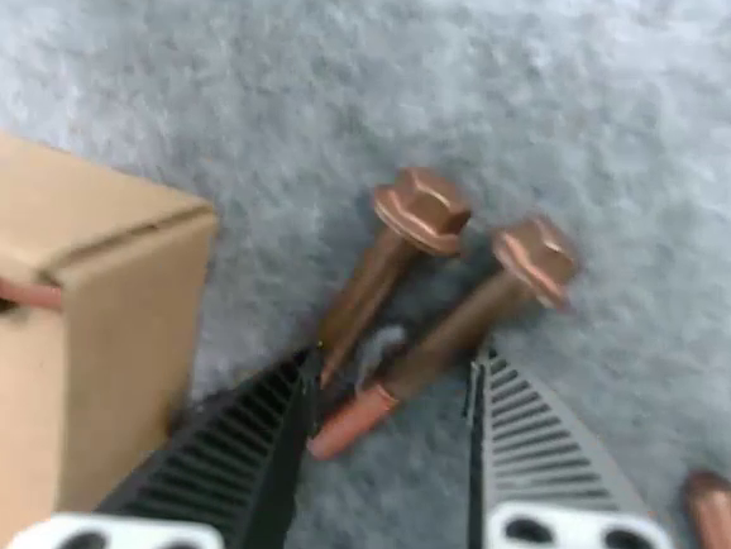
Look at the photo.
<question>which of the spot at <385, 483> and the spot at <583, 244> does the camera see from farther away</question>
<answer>The spot at <385, 483> is further away.</answer>
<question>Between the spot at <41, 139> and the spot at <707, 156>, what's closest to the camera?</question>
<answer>That would be the spot at <707, 156>.</answer>
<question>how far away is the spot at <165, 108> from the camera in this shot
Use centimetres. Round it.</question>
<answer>Estimated at 12 centimeters.</answer>
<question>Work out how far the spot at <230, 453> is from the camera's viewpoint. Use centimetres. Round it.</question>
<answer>It's roughly 9 centimeters from the lens.</answer>
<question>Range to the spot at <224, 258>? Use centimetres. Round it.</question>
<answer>13 centimeters.</answer>
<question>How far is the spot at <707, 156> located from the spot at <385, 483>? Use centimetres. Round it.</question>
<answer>It comes to 10 centimeters.</answer>
